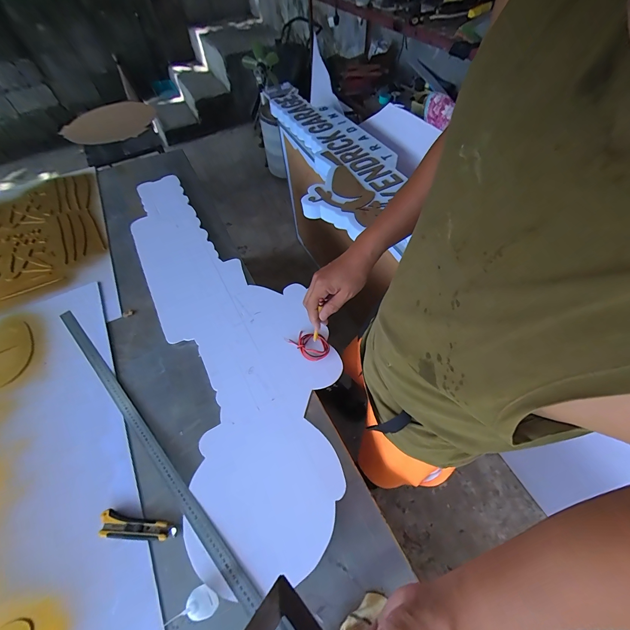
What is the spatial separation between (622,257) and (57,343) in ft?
3.554

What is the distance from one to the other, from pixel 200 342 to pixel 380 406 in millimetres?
486

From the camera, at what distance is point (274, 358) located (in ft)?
2.457

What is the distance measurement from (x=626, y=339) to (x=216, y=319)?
0.794 meters

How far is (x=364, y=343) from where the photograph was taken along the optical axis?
0.683 meters

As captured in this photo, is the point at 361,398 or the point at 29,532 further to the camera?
the point at 361,398

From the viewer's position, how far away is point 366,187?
1.070 meters

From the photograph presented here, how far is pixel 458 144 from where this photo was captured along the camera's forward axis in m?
0.259

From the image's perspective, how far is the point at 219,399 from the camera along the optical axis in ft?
2.289

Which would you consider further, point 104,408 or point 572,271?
point 104,408

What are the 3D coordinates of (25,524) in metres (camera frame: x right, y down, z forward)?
(-0.554, 0.401, 0.583)

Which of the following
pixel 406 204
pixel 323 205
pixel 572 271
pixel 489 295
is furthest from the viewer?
pixel 323 205

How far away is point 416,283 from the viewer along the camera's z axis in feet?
1.197

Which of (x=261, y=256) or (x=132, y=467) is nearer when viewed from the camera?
(x=132, y=467)

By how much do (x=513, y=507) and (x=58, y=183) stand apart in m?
2.178

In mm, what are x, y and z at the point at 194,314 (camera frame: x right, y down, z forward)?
(-337, 0, 846)

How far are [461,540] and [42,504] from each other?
1.303 metres

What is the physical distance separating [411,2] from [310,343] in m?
1.676

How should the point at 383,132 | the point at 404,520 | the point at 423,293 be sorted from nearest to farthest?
the point at 423,293 → the point at 404,520 → the point at 383,132

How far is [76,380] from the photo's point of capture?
2.427 ft

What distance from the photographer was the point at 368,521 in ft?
3.387

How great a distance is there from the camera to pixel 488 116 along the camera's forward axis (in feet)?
0.742

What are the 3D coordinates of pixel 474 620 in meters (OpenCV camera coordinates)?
(0.151, 0.289, 0.285)
